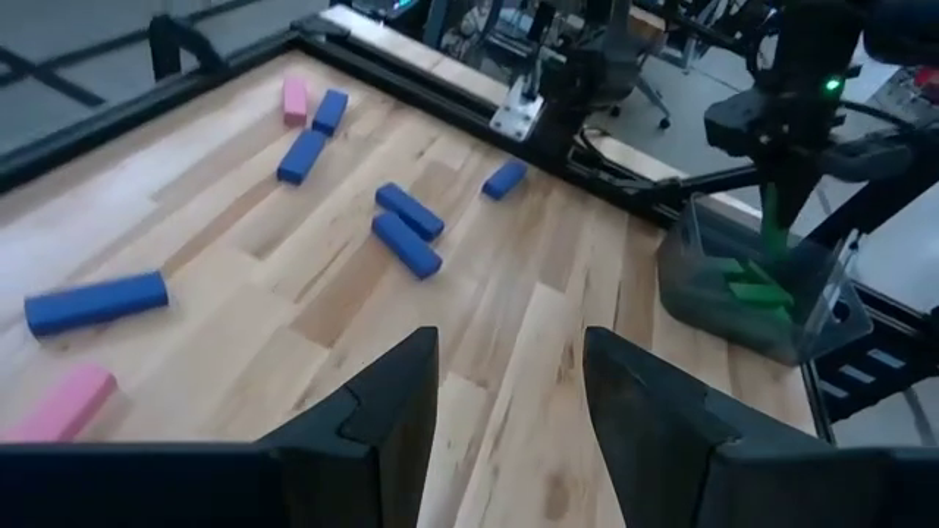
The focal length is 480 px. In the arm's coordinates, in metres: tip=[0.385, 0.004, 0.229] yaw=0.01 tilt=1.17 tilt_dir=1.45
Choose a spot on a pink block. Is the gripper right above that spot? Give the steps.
Pink block: at (69, 405)
Spot straight below the gripper: below the image
Error right in the image ≈ -0.184 m
Error up in the image ≈ 0.072 m
Image right, in the arm's axes = (cos(yaw), sin(yaw)) = (cos(0.01), sin(0.01)) = (1.000, 0.010)
Image up, in the arm's axes = (-sin(yaw), cos(yaw)) = (-0.010, 1.000)
Move = error right * image right + error up * image up = -0.184 * (1.000, 0.010) + 0.072 * (-0.010, 1.000) = (-0.185, 0.070) m
Target = tip + move = (0.385, 0.004) + (-0.185, 0.070) = (0.200, 0.074) m
Distance to move = sqrt((-0.185)^2 + 0.070^2) = 0.198 m
Lined up (within 0.02 m)? 0.198 >= 0.02, so no
